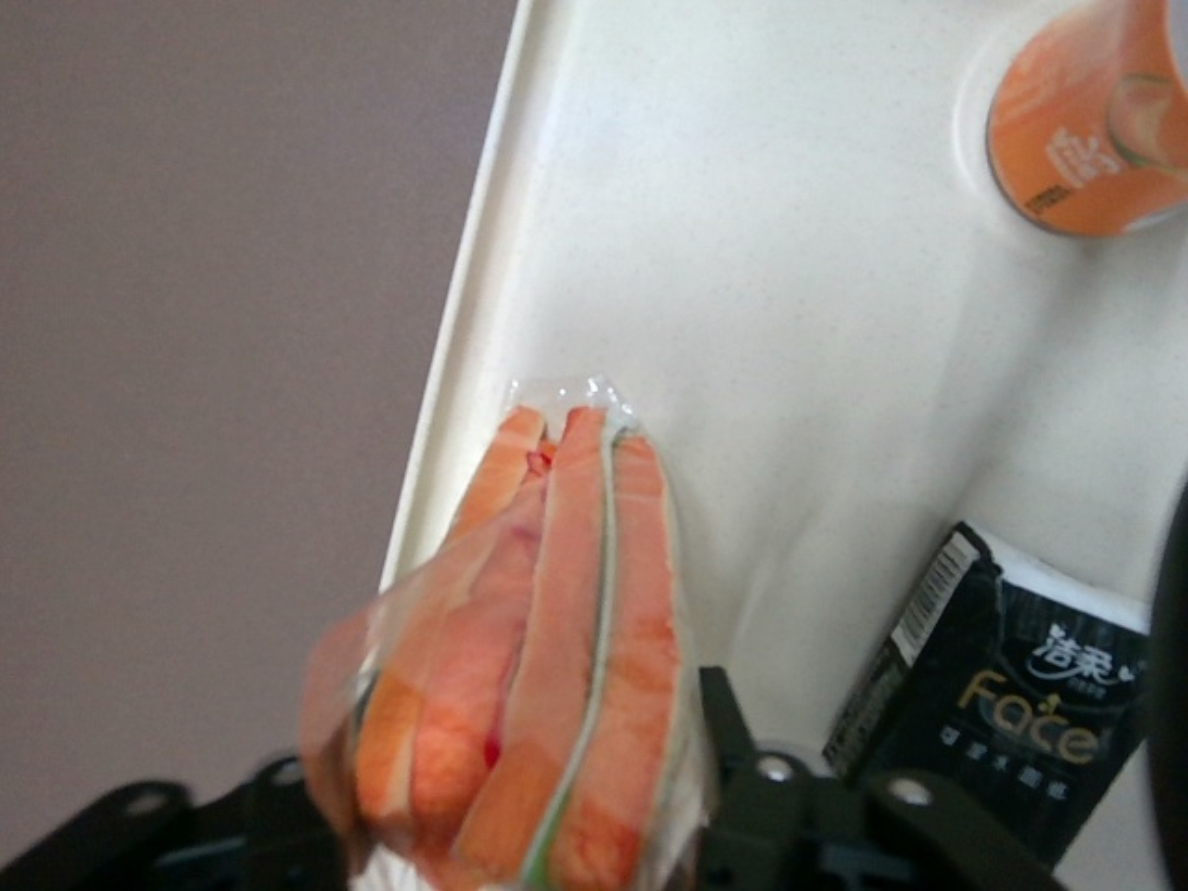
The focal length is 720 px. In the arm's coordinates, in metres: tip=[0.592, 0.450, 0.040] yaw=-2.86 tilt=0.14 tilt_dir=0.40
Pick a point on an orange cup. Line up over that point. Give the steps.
Orange cup: at (1094, 112)
Where the gripper would land: (589, 617)
Gap right in the image: about 0.101 m
Gap up in the image: about 0.113 m
Image right, in the arm's axes = (cos(yaw), sin(yaw)) = (cos(-2.86), sin(-2.86)) = (-0.961, -0.278)
Image up, in the arm's axes = (-sin(yaw), cos(yaw)) = (0.278, -0.961)
Move = gap right * image right + gap up * image up = 0.101 * (-0.961, -0.278) + 0.113 * (0.278, -0.961) = (-0.066, -0.137) m
Target = tip + move = (0.592, 0.450) + (-0.066, -0.137) = (0.526, 0.313) m
Length of the move = sqrt((-0.066)^2 + (-0.137)^2) = 0.152 m
Lined up before the move (within 0.02 m)? 0.152 >= 0.02, so no
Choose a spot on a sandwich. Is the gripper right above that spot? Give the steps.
Sandwich: at (529, 669)
Where the gripper would land: (589, 617)
Gap right in the image: about 0.005 m, after correcting for the viewing angle (in raw pixels, the point is left of the landing spot)
Gap up in the image: about 0.025 m, after correcting for the viewing angle (in raw pixels, the point is below the landing spot)
Image right, in the arm's axes = (cos(yaw), sin(yaw)) = (cos(-2.86), sin(-2.86)) = (-0.961, -0.278)
Image up, in the arm's axes = (-sin(yaw), cos(yaw)) = (0.278, -0.961)
Move = gap right * image right + gap up * image up = 0.005 * (-0.961, -0.278) + 0.025 * (0.278, -0.961) = (0.002, -0.025) m
Target = tip + move = (0.592, 0.450) + (0.002, -0.025) = (0.594, 0.425) m
Length of the move = sqrt(0.002^2 + (-0.025)^2) = 0.025 m
Lined up (within 0.02 m)? 0.025 >= 0.02, so no
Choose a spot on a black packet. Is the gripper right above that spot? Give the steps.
Black packet: at (1003, 689)
Where the gripper would land: (589, 617)
Gap right in the image: about 0.097 m
Gap up in the image: about -0.003 m
Image right, in the arm's axes = (cos(yaw), sin(yaw)) = (cos(-2.86), sin(-2.86)) = (-0.961, -0.278)
Image up, in the arm's axes = (-sin(yaw), cos(yaw)) = (0.278, -0.961)
Move = gap right * image right + gap up * image up = 0.097 * (-0.961, -0.278) + (-0.003) * (0.278, -0.961) = (-0.094, -0.024) m
Target = tip + move = (0.592, 0.450) + (-0.094, -0.024) = (0.498, 0.426) m
Length of the move = sqrt((-0.094)^2 + (-0.024)^2) = 0.097 m
Lined up (within 0.02 m)? 0.097 >= 0.02, so no
